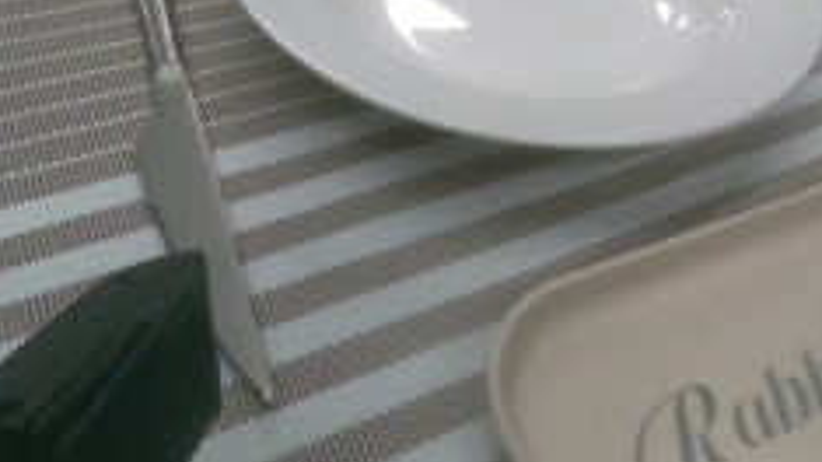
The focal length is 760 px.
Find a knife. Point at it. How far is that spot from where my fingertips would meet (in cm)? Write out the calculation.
Where the fingertips would meet: at (523, 288), depth ≈ 11.4 cm
Knife: at (187, 162), depth ≈ 22.3 cm
Ahead = object depth - fingertip depth = 22.3 - 11.4 = 10.9 cm
Right of the fingertips ≈ -9.0 cm
Down from the fingertips ≈ -3.0 cm
Total distance = √(ahead² + right² + down²) = √(10.9² + (-9.0)² + (-3.0)²) = 14.5 cm
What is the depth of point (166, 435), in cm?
7.8
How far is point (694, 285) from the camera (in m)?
0.217
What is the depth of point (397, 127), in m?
0.248
